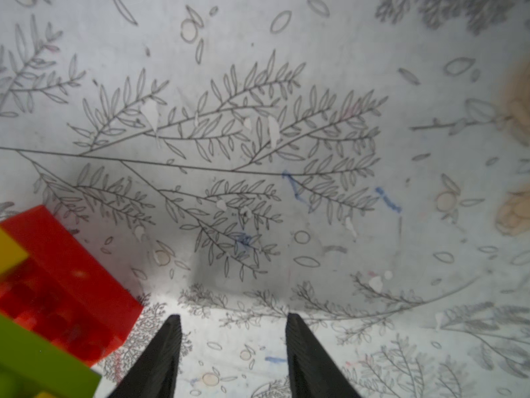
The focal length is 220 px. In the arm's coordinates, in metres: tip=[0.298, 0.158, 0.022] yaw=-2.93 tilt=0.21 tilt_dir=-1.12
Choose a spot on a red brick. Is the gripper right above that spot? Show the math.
Red brick: at (66, 261)
Spot straight below the gripper: (235, 306)
Offset right in the picture ≈ -0.070 m
Offset up in the picture ≈ 0.025 m
Picture right, in the arm's axes = (cos(yaw), sin(yaw)) = (cos(-2.93), sin(-2.93)) = (-0.978, -0.210)
Picture up, in the arm's axes = (-sin(yaw), cos(yaw)) = (0.210, -0.978)
Move = offset right × picture right + offset up × picture up = -0.070 × (-0.978, -0.210) + 0.025 × (0.210, -0.978) = (0.074, -0.010) m
New position = tip + move = (0.298, 0.158) + (0.074, -0.010) = (0.372, 0.148) m
Length of the move = √(0.074² + (-0.010)²) = 0.075 m
Lined up (within 0.02 m)? 0.075 ≥ 0.02, so no
